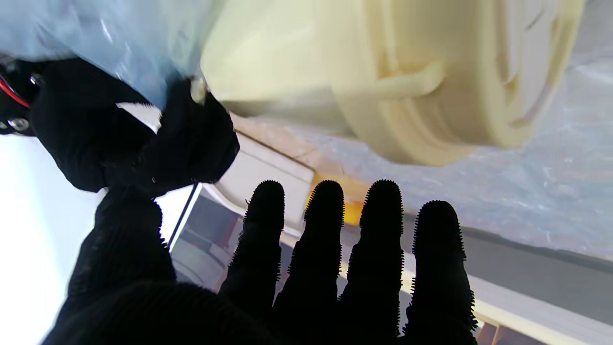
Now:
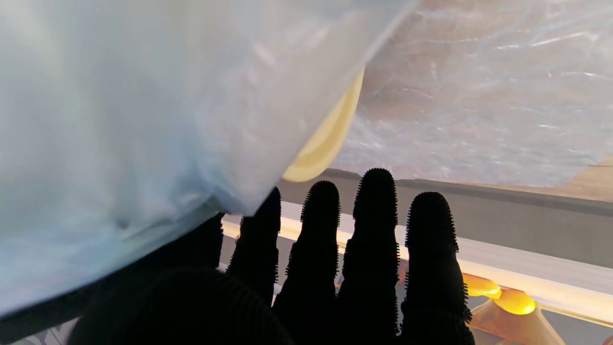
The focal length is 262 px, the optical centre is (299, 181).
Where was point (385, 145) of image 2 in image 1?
[553, 209]
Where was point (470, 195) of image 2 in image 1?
out of view
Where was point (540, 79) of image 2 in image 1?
out of view
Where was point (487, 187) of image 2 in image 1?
out of view
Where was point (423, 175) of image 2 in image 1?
[593, 249]
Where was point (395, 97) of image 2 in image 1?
[593, 162]
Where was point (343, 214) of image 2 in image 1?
[474, 277]
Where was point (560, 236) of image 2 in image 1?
out of view
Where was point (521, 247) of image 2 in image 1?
out of view
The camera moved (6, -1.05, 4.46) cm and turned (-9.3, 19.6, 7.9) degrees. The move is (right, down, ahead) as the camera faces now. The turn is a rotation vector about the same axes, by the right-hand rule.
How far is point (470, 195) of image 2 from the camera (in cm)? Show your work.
In image 1: out of view, so can't triangulate
Depth by eye ≈ 40.6 cm
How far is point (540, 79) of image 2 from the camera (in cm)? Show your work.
In image 1: out of view, so can't triangulate
Depth by eye ≈ 13.0 cm
